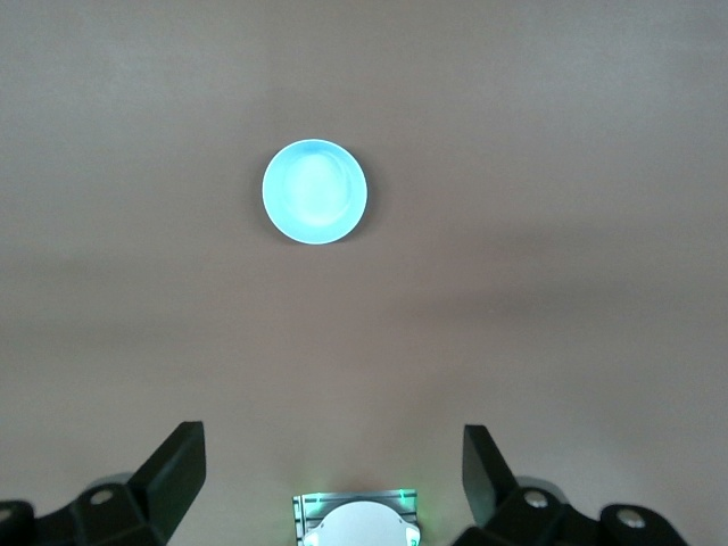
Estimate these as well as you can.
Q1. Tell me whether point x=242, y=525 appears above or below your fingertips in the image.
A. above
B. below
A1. B

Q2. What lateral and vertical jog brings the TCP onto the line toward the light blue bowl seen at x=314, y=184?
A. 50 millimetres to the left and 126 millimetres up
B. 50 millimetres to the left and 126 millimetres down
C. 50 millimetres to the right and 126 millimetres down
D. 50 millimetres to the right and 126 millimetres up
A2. A

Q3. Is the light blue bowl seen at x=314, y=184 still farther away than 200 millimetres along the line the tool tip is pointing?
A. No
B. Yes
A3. B

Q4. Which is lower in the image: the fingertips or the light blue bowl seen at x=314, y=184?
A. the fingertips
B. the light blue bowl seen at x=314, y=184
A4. A

